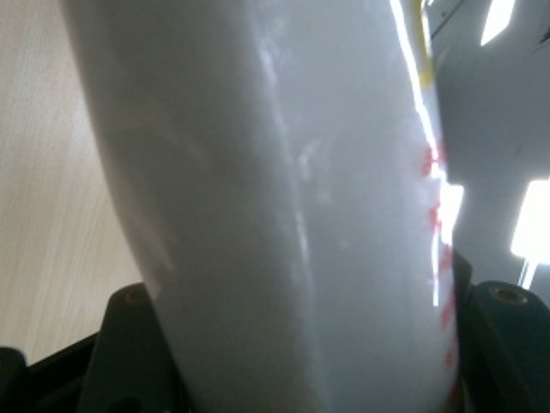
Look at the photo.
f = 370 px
**Question:** Depth-wise, the point at <2, 224> or the bag @ <289, 198>: which comes first?
**Answer:** The bag @ <289, 198>.

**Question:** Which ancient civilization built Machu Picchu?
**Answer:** The Inca

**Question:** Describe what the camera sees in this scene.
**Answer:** A shiny, pale grey or white object with red markings along its right edge fills the middle of the view, very close to the camera. Dark gripper parts show at the bottom on both sides. Behind it are a light wood-like surface on the left and a grey area with bright lights on the right.

**Question:** The point at <514, 174> vs the point at <549, 336>: is the first one farther from the camera?
**Answer:** Yes.

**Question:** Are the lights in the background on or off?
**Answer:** On

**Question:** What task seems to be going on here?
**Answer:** The gripper seems to be grasping or holding a shiny, pale object.

